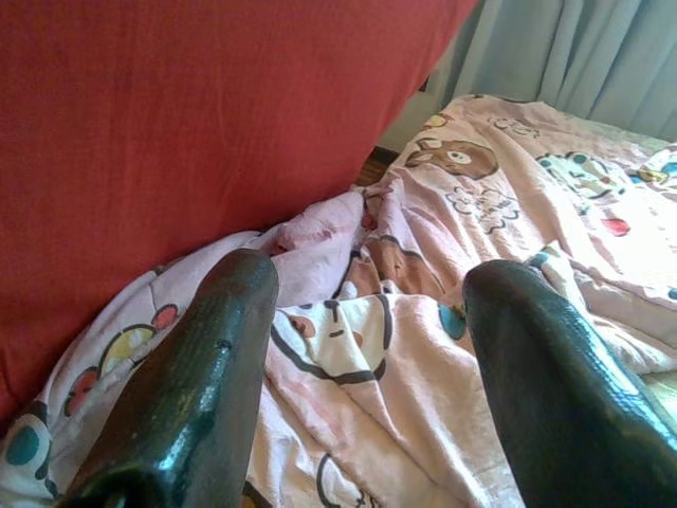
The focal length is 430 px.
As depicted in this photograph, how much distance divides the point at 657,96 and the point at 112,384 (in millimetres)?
1545

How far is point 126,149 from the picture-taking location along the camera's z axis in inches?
11.37

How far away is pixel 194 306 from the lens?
7.7 centimetres

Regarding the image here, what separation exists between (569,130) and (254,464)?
3.924 ft

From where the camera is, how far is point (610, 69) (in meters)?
1.259

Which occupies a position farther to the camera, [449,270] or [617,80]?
[617,80]

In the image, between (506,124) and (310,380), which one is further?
(506,124)

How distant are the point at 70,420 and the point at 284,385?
0.185 meters

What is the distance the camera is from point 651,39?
1171 mm

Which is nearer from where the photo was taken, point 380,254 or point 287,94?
point 287,94

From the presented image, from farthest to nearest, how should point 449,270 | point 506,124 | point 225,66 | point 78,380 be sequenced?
point 506,124 → point 449,270 → point 78,380 → point 225,66

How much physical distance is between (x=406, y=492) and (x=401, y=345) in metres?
0.132

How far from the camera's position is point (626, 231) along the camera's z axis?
31.36 inches

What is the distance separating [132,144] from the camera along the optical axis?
291 mm

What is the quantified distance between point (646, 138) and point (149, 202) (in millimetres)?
1380

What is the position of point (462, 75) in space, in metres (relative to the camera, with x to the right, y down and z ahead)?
(0.404, -0.580, 1.365)

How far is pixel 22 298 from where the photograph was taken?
0.296 meters

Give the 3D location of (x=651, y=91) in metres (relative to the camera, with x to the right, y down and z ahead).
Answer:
(0.926, -0.482, 1.238)

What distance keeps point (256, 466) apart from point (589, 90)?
1445 millimetres

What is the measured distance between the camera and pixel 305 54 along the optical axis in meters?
0.375

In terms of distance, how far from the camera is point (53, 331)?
366 millimetres

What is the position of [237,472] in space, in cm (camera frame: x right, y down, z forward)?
(-1.7, 3.7, 7.1)

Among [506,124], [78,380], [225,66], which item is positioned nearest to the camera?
[225,66]
